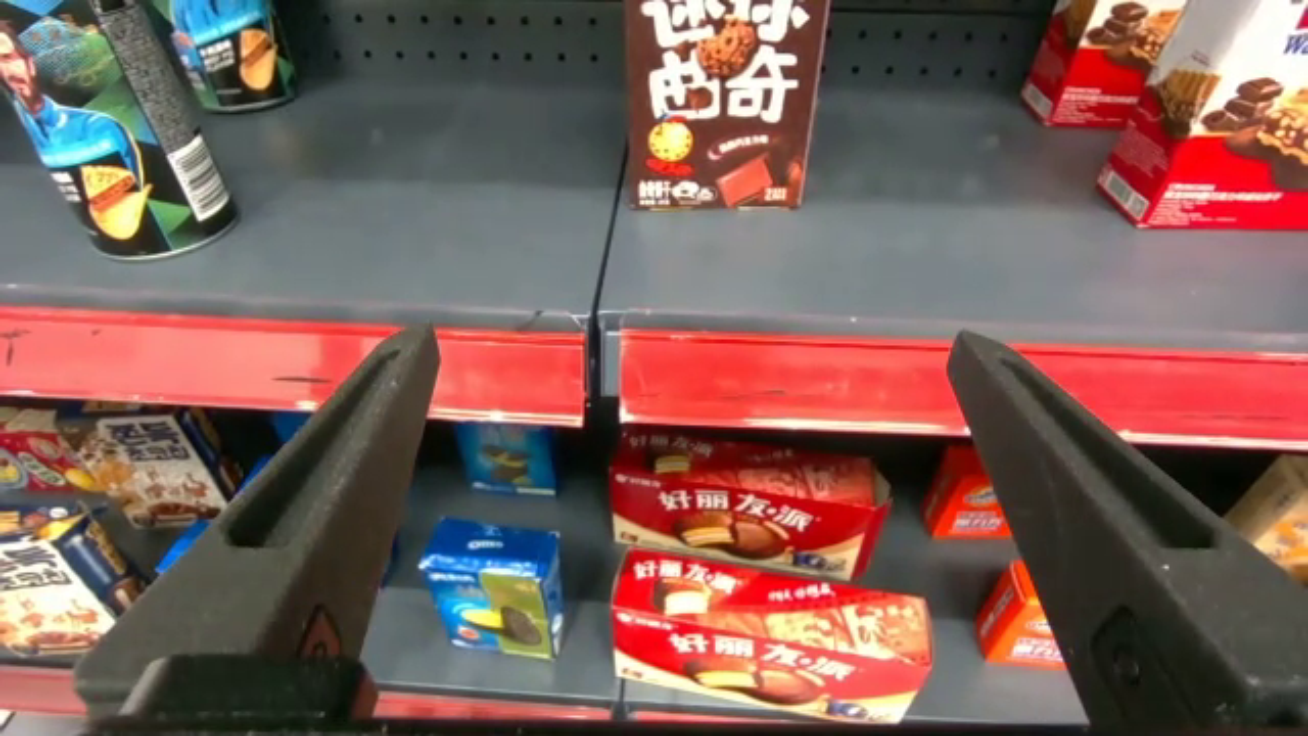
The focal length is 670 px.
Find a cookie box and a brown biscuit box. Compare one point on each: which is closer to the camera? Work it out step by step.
Cookie box: at (742, 634), depth ≈ 47.9 cm
Brown biscuit box: at (724, 58), depth ≈ 28.8 cm
Comparison: 28.8 < 47.9
Closer: brown biscuit box
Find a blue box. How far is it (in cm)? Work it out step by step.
Location: (505, 450)
Opposite edges: (464, 458), (552, 458)
Span in pixels = 552 - 464 = 88 px
Physical span ≈ 9.1 cm
Distance from the camera = focal length · physical span / span in pixels = 670 · 9.1 / 88 = 69.3 cm
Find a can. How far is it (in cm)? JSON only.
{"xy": [229, 39], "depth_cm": 40.3}
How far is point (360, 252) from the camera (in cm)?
30.9
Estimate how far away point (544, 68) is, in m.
0.471
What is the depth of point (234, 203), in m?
0.332
